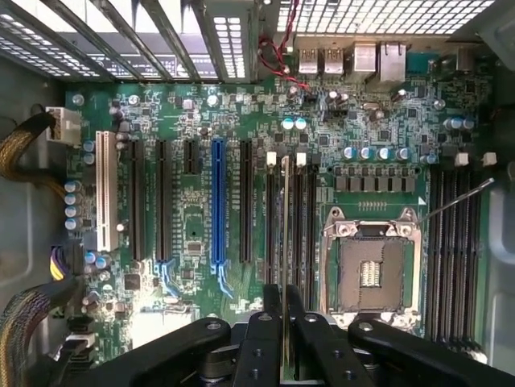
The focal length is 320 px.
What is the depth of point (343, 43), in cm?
20.8
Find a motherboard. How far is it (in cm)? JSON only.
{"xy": [208, 189], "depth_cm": 23.9}
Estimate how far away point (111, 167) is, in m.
0.227
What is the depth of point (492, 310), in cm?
23.8
